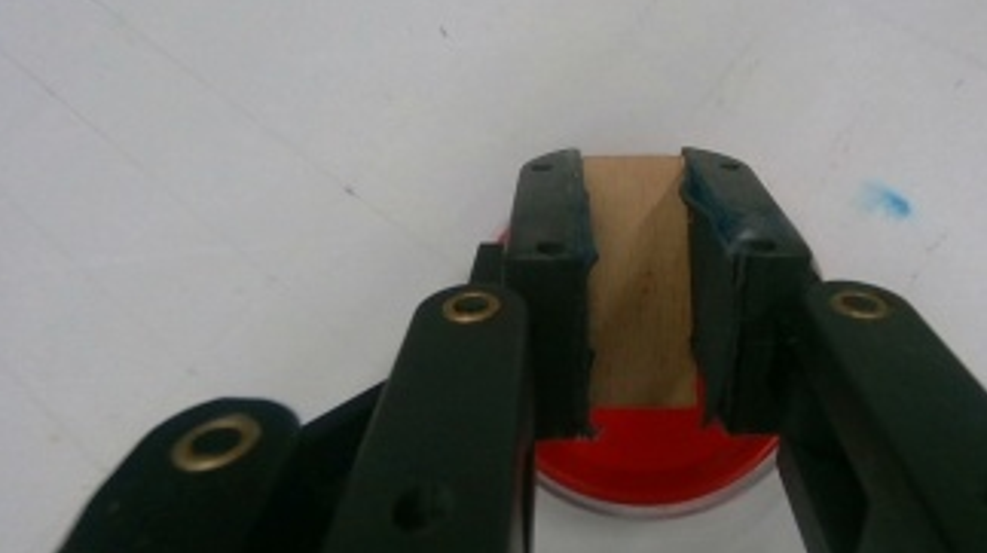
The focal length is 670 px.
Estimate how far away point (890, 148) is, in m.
0.17
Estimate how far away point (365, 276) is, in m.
0.17
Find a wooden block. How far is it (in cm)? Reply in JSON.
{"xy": [643, 368], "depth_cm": 10.3}
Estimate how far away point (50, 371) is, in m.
0.17
